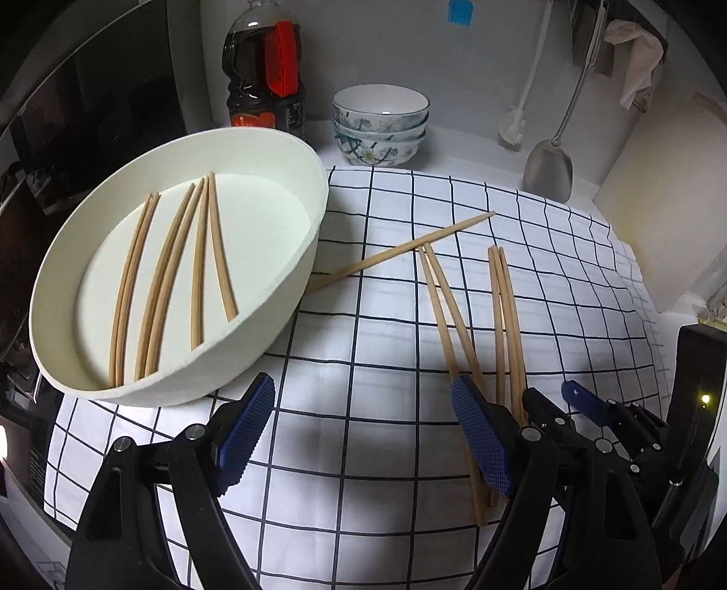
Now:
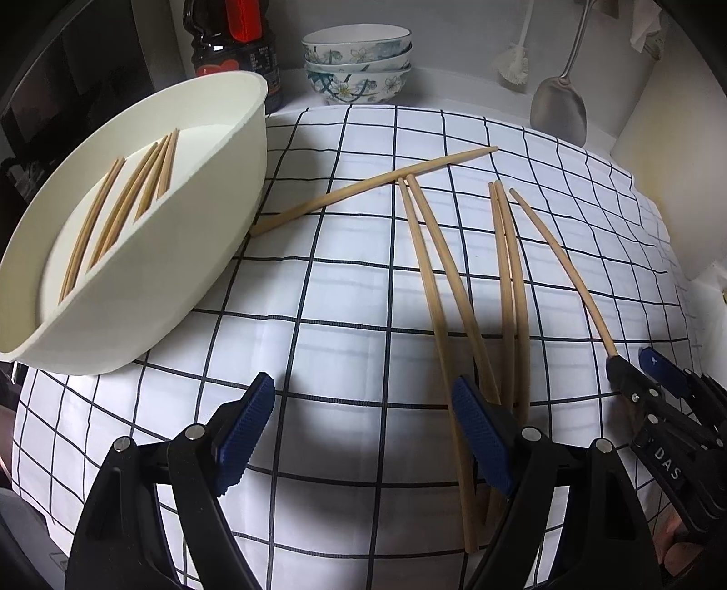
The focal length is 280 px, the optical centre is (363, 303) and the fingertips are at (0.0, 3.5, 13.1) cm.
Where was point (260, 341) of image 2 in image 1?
[323, 380]
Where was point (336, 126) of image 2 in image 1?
[364, 191]
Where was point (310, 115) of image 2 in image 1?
[339, 176]
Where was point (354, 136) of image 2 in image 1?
[379, 202]
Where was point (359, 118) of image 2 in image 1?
[382, 184]
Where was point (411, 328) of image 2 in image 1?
[434, 369]
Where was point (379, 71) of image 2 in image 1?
[401, 141]
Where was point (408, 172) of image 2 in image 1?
[425, 240]
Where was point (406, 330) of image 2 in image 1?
[430, 370]
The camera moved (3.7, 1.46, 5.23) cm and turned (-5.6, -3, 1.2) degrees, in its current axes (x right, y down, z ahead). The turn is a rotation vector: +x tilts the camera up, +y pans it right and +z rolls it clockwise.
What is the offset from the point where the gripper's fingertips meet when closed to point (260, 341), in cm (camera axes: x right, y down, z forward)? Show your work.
Same point in image 1: (323, 380)
Lens distortion: small
Without the rotation = (323, 380) rotated by (5.6, 3, -1.2) degrees = (340, 352)
Parallax in x = 340 − 260 = 80 px
Pixels from centre = 340 − 363 = -23 px
Depth = (focal length × move right − pixels from centre × move ahead) / parallax = (280 × 3.7 − (-23) × 5.23) / 80 = (1036 − (-120.29)) / 80 = 1156.29 / 80 = 14.5 cm
Right of the camera ≈ -5.6 cm
Down from the camera ≈ 2.1 cm
From the fingertips = (right, down, depth) − fingertips = (-5.6, 2.1, 14.5) − (0.0, 3.5, 13.1) = (-5.6, -1.4, 1.4) cm
Between the fingers? no
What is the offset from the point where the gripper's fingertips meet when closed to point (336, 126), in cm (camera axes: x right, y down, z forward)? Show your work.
Same point in image 1: (364, 191)
Lens distortion: too large to triangulate
Estimated depth ≈ 22.1 cm
Right of the camera ≈ -2.5 cm
Down from the camera ≈ -16.4 cm
From the fingertips = (right, down, depth) − fingertips = (-2.5, -16.4, 22.1) − (0.0, 3.5, 13.1) = (-2.5, -19.9, 9.0) cm
Between the fingers? no
